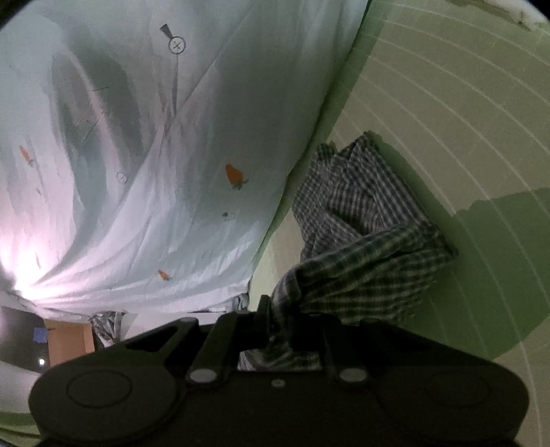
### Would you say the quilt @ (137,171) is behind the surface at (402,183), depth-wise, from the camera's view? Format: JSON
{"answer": true}

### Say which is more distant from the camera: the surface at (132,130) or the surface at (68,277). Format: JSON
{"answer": "surface at (68,277)"}

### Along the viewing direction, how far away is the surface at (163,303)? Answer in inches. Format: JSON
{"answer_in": 34.9}

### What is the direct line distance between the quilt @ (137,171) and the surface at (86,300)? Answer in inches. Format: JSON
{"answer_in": 25.8}

